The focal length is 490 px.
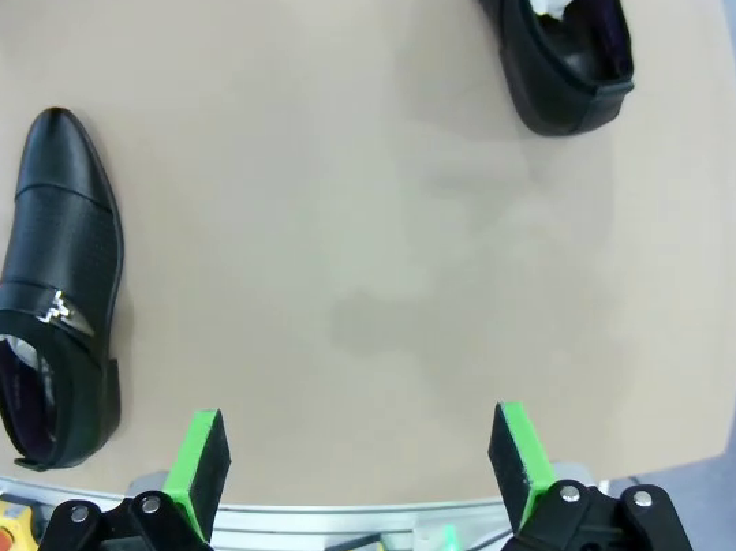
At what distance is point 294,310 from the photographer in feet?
1.17

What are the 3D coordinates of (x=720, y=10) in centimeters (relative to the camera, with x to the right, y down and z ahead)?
(32.6, -24.2, 32.3)

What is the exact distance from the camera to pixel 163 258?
0.35m

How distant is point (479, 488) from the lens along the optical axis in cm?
37.2

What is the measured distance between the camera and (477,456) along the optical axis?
36.8 centimetres

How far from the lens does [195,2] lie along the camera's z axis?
1.080ft

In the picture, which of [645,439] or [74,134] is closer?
[74,134]

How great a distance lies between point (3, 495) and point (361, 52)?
725 mm

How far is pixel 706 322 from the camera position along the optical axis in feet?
1.17

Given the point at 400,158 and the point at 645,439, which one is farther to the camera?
the point at 645,439

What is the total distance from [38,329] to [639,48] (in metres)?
0.49

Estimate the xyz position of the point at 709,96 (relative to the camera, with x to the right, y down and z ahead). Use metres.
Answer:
(0.295, -0.153, 0.334)

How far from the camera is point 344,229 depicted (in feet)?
1.15

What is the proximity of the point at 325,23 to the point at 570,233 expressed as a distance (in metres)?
0.24

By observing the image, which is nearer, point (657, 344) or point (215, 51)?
point (215, 51)

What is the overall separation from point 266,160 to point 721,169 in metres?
0.38

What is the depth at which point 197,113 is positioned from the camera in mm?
340

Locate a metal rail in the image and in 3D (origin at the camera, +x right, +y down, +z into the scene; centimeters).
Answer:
[325, 531], at (-4.8, 29.9, 52.4)
